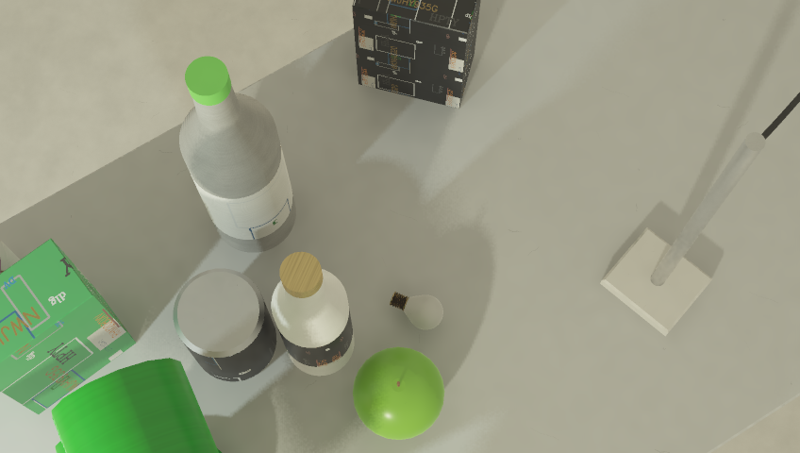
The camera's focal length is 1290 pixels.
what is distance of point (700, 283) to the camera -> 114 cm.
distance the box at (416, 46) and the bottle at (312, 315) -> 27 cm.
From where the camera stands, is the bottle at (312, 315) or point (332, 22) closer? -> The bottle at (312, 315).
How far off is the box at (416, 46) from whoever took this picture? -> 110 cm.
